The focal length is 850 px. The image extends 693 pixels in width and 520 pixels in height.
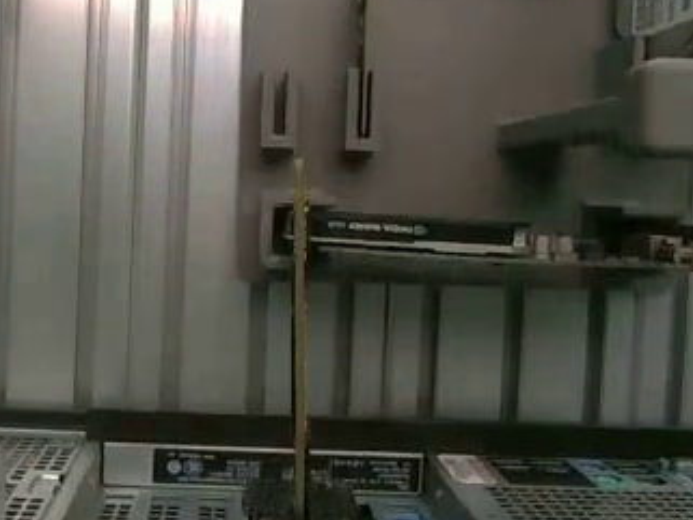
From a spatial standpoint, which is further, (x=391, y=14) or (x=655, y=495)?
(x=391, y=14)

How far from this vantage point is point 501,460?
15.37 inches

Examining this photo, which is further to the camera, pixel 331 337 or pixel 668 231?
pixel 331 337

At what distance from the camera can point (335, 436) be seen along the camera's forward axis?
1.263 ft

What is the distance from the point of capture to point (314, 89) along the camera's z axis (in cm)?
37.9

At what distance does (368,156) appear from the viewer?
38.2 cm

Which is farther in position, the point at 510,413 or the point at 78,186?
the point at 510,413

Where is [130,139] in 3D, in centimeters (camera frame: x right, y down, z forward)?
(-9.8, -5.5, 37.6)

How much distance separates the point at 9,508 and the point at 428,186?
0.219 meters

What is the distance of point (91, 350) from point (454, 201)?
0.178 meters

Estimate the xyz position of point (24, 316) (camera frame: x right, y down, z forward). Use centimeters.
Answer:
(-14.6, 2.6, 37.5)

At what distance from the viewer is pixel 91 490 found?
34.3 centimetres

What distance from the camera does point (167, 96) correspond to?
0.378m

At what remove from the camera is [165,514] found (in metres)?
0.345

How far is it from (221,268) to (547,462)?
6.66 inches

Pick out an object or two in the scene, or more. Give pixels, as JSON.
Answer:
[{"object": "ram", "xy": [303, 320]}]

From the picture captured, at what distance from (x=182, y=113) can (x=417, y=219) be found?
128 millimetres

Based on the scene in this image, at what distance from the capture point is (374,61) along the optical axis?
383mm
